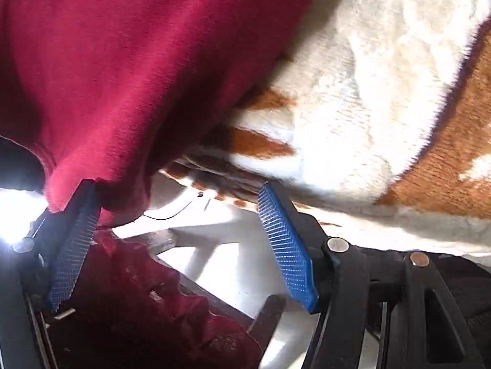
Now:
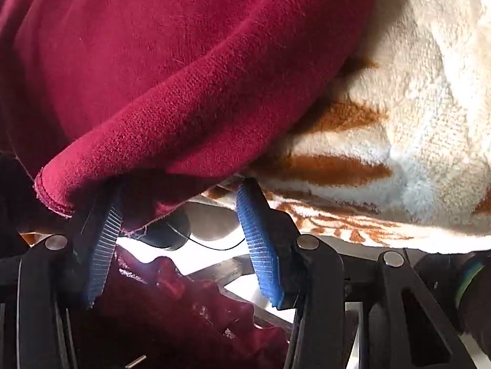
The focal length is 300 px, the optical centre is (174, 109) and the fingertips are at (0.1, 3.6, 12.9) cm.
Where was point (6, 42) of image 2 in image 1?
out of view
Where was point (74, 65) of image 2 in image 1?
[39, 26]
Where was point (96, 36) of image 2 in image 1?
[62, 2]
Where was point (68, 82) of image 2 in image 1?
[31, 41]
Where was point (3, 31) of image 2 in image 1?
out of view
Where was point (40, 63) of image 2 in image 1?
[9, 21]
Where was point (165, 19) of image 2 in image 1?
out of view
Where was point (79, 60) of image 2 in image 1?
[44, 21]
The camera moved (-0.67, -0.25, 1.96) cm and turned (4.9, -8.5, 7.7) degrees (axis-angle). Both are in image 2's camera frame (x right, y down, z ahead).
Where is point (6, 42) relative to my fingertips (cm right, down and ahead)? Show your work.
Same point in image 1: out of view, so can't triangulate
Depth ≈ 19.0 cm
Right of the camera ≈ -12.3 cm
Down from the camera ≈ -4.9 cm
From the fingertips = (right, down, depth) - fingertips = (-12.3, -4.9, 19.0) - (0.1, 3.6, 12.9) = (-12.4, -8.5, 6.1) cm
Between the fingers? no
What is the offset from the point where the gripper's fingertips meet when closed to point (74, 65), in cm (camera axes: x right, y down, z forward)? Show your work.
Same point in image 1: (39, 26)
Lens distortion: too large to triangulate
Depth ≈ 14.7 cm
Right of the camera ≈ -5.2 cm
Down from the camera ≈ -2.2 cm
From the fingertips = (right, down, depth) - fingertips = (-5.2, -2.2, 14.7) - (0.1, 3.6, 12.9) = (-5.3, -5.8, 1.8) cm
Between the fingers? no
